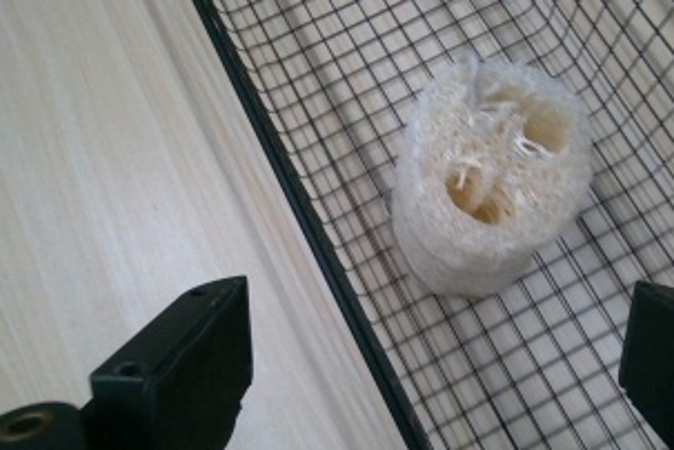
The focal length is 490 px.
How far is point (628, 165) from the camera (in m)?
0.229
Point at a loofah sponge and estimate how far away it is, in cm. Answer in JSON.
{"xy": [494, 172], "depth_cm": 14.7}
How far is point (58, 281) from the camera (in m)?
0.234
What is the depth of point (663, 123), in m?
0.231
